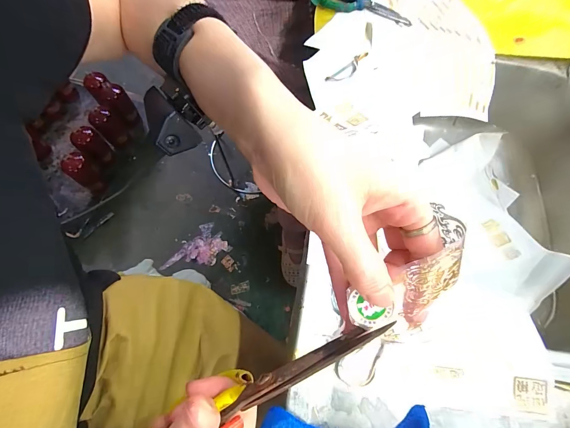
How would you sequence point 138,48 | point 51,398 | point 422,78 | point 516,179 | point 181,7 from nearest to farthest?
point 51,398 → point 181,7 → point 138,48 → point 422,78 → point 516,179

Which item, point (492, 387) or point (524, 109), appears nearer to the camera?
point (492, 387)

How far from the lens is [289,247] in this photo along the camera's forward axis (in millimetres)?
1008

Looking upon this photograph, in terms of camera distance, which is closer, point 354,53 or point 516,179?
point 354,53

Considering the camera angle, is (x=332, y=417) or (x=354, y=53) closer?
(x=332, y=417)

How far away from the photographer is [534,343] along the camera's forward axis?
316 millimetres

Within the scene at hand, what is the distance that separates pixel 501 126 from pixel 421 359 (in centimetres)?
47.6

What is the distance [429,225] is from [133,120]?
1.250 m

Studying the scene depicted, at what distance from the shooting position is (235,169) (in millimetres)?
1228

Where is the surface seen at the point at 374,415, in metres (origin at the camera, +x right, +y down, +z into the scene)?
(0.086, 0.195, 0.287)

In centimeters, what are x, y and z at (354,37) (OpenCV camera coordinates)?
(10.8, -27.3, 46.1)

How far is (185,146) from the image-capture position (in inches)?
9.19

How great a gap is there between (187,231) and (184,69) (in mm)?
976

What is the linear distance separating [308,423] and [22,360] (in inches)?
9.31

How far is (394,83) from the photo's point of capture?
448 millimetres

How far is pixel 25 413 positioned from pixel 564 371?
1.476 feet

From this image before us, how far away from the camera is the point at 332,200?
0.140 m

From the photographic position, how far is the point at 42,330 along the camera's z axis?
0.180m

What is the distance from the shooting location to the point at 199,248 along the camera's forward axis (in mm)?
1089

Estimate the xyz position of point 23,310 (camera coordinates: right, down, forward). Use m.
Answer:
(-0.151, 0.055, 0.171)

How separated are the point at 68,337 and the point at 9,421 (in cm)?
4.9

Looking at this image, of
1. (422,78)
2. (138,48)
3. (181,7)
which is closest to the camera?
(181,7)

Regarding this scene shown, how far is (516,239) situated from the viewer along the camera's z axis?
0.487 meters
